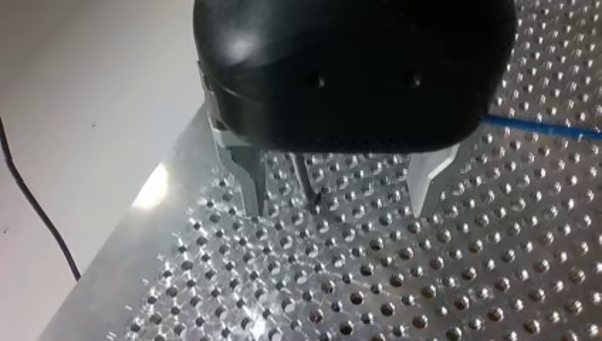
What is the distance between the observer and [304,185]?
1.003 ft

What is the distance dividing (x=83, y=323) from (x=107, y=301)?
0.065 ft

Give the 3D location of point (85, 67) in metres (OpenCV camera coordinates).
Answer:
(-0.809, -0.416, 1.605)

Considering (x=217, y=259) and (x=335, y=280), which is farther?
(x=217, y=259)

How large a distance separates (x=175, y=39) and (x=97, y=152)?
540 mm

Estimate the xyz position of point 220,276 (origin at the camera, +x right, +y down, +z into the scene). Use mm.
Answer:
(-58, 67, 301)

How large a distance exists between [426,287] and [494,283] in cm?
4.1

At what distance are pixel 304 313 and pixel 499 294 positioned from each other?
0.12 meters

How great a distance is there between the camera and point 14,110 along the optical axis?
153.0 centimetres

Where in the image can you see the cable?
(540, 128)

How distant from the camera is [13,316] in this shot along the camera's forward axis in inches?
42.29

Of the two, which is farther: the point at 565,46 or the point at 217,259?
the point at 565,46

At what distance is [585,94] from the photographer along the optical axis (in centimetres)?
33.5

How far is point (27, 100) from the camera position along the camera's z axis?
61.04 inches

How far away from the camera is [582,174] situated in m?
0.30

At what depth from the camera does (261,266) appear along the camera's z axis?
0.30 meters

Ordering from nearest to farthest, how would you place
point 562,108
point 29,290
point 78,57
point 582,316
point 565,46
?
1. point 582,316
2. point 562,108
3. point 565,46
4. point 29,290
5. point 78,57

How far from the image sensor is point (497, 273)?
10.73 inches
